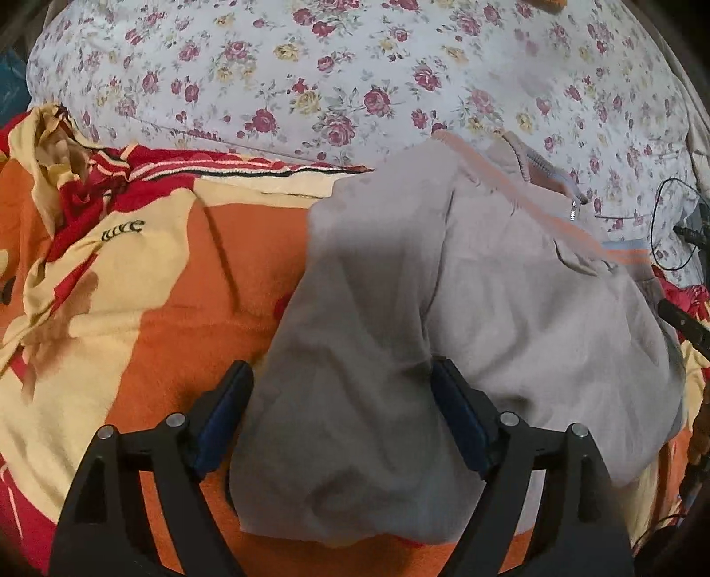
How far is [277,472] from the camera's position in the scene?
0.279 feet

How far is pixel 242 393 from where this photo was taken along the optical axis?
9.5 centimetres

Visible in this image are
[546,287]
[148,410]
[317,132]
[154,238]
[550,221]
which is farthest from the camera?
[317,132]

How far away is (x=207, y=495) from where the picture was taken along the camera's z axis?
0.274 feet

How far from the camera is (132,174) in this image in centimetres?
21.6

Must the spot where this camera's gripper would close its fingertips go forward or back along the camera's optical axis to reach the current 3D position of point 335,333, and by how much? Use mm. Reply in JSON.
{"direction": "back", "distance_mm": 19}

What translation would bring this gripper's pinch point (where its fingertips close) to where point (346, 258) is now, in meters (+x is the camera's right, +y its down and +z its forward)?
(0.002, -0.050, 0.002)

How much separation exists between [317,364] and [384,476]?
5.2 cm

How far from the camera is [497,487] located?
0.044 metres

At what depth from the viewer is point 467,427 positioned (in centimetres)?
7.4

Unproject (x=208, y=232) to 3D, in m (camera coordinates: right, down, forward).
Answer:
(-0.093, -0.040, 0.172)

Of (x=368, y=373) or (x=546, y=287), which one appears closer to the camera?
(x=368, y=373)

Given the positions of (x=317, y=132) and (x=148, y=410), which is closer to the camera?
(x=148, y=410)

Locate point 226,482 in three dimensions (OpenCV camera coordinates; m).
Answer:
(-0.051, 0.084, 0.090)

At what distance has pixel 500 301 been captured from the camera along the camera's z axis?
0.439 ft

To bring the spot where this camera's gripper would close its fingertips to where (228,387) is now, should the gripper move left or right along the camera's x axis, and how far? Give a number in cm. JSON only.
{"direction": "left", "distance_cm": 4.1}

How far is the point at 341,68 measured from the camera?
196 mm

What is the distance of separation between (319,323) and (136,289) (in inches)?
4.80

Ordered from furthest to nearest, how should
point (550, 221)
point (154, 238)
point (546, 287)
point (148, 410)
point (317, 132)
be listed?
point (317, 132), point (550, 221), point (154, 238), point (546, 287), point (148, 410)

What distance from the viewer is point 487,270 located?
144 mm

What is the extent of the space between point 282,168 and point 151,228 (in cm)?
13.2

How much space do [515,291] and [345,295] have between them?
0.102 meters

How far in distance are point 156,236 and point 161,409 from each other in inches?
4.87

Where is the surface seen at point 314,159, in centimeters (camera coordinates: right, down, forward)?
(-2.7, -12.8, 24.5)

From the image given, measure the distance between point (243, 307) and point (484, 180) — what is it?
0.185 metres

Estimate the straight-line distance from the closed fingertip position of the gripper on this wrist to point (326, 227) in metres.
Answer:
0.070

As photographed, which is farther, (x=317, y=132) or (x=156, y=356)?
(x=317, y=132)
